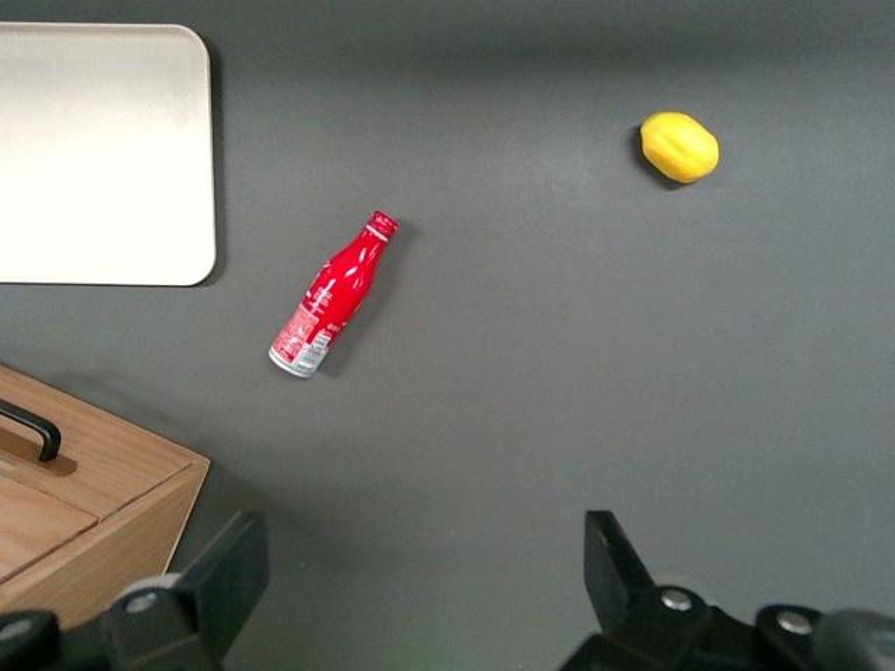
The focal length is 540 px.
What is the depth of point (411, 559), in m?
0.617
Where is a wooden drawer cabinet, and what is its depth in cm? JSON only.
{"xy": [77, 503], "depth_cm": 44.6}
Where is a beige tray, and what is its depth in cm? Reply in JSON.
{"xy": [98, 154], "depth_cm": 57.8}
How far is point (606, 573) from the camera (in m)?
0.115
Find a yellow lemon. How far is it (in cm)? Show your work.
Location: (681, 147)
Edge pixels: (649, 117), (706, 174)
Size in the image = √((706 - 649)² + (174 - 117)²) = 81 px
Physical size ≈ 8.0 cm
Distance = focal length · physical size / size in the image = 540 · 8.0 / 81 = 53.3 cm
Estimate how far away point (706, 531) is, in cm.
60.6
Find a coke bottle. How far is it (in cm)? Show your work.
Location: (330, 297)
Edge pixels: (284, 371), (388, 216)
Size in the image = √((388 - 284)² + (371 - 216)²) = 187 px
Physical size ≈ 18.8 cm
Distance = focal length · physical size / size in the image = 540 · 18.8 / 187 = 54.3 cm
